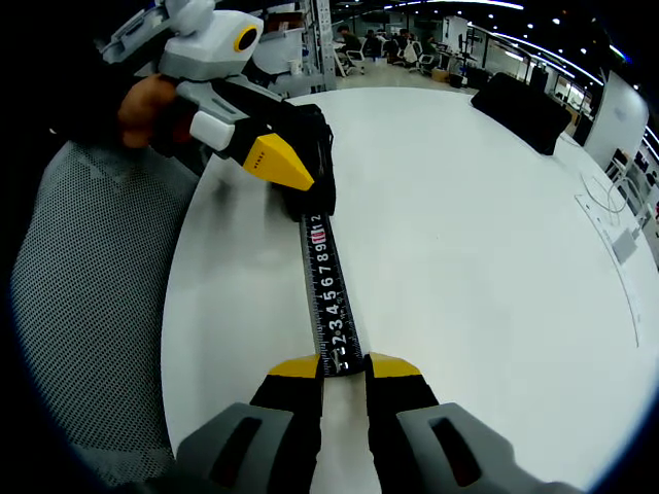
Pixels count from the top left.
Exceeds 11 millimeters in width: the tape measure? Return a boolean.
True
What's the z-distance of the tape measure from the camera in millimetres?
118 millimeters.
